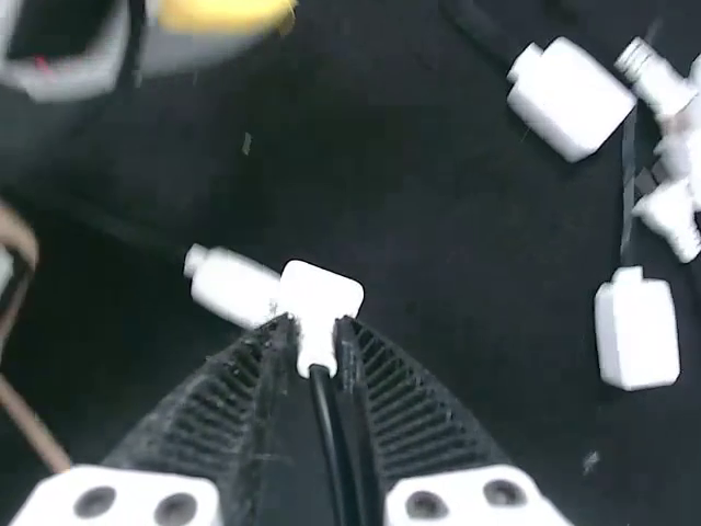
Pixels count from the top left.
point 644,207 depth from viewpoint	25 centimeters
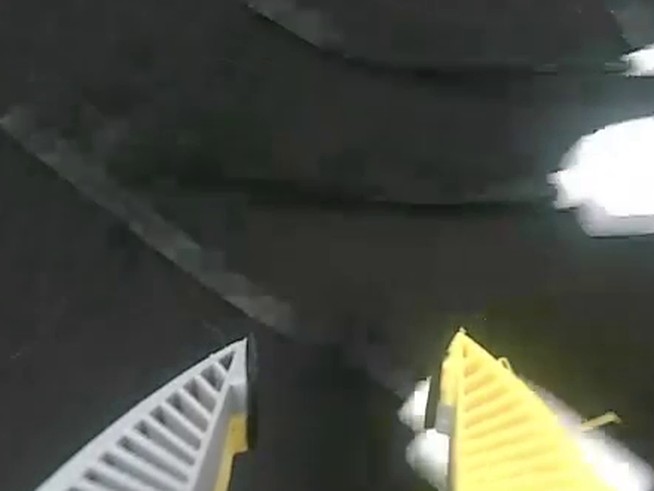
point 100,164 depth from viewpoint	19 centimeters
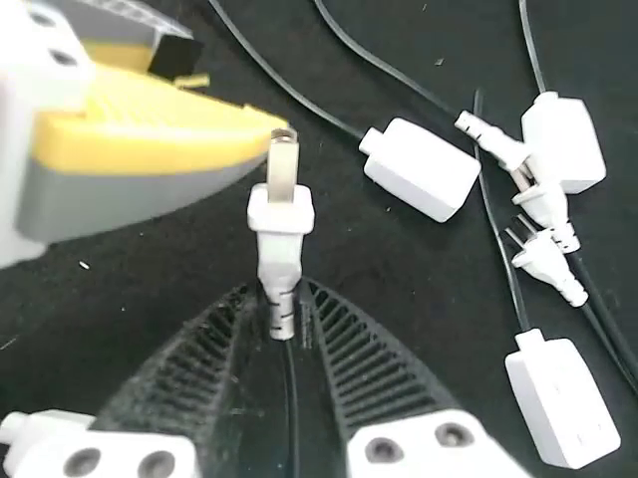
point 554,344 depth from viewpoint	20 centimeters
